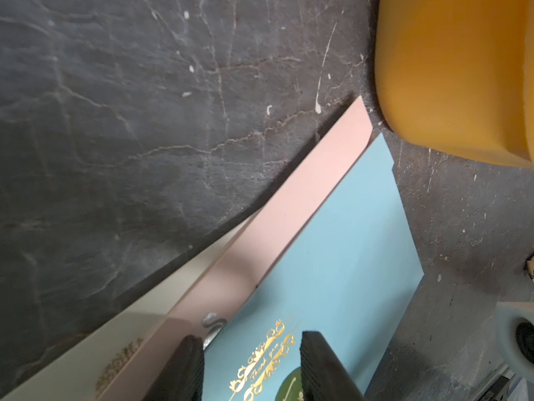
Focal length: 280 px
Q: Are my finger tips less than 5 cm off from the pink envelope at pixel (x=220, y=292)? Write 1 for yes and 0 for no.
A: 1
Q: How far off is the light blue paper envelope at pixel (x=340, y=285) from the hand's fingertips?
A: about 6.9 cm
